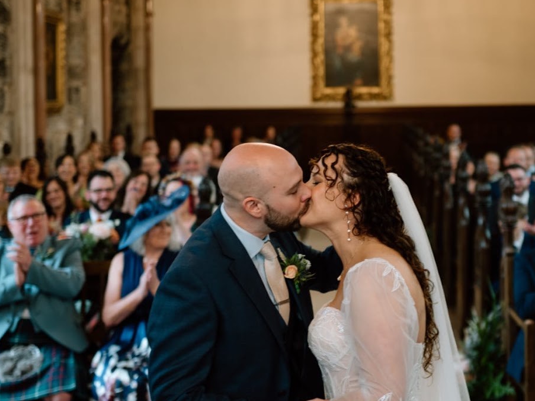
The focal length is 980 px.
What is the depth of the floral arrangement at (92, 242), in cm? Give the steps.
Edges: (64, 234), (118, 234)
Actual span ≈ 34.0 cm
Span in pixels = 118 − 64 = 54 px
Distance = focal length × actual span / span in pixels = 980 × 34.0 / 54 = 617.0 cm
